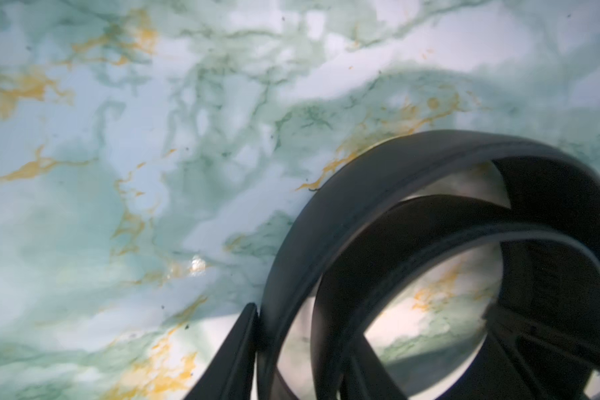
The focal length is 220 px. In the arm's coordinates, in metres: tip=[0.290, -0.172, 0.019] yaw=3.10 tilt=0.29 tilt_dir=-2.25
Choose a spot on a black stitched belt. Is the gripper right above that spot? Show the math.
Black stitched belt: at (552, 306)
Going straight down, the gripper lands at: (287, 300)
Gap right in the image ≈ 0.122 m
Gap up in the image ≈ -0.006 m
Image right, in the arm's axes = (cos(yaw), sin(yaw)) = (cos(3.10), sin(3.10)) = (-0.999, 0.042)
Image up, in the arm's axes = (-sin(yaw), cos(yaw)) = (-0.042, -0.999)
Move = gap right · image right + gap up · image up = 0.122 · (-0.999, 0.042) + (-0.006) · (-0.042, -0.999) = (-0.122, 0.011) m
Goal = tip + move = (0.290, -0.172) + (-0.122, 0.011) = (0.168, -0.161) m
Distance to move = √((-0.122)² + 0.011²) = 0.122 m
Lined up (within 0.02 m)? 0.122 ≥ 0.02, so no
